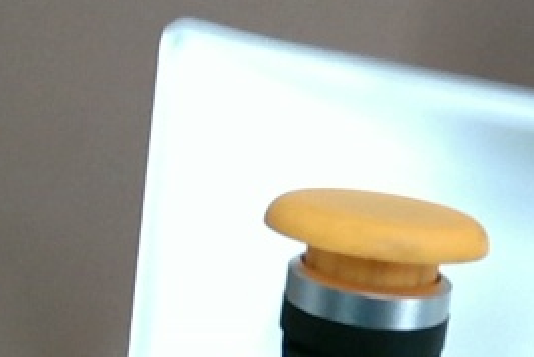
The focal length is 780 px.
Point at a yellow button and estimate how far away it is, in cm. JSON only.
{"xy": [373, 241], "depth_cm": 12.6}
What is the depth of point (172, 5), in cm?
43.8
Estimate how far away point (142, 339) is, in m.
0.27
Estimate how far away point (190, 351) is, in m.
0.28
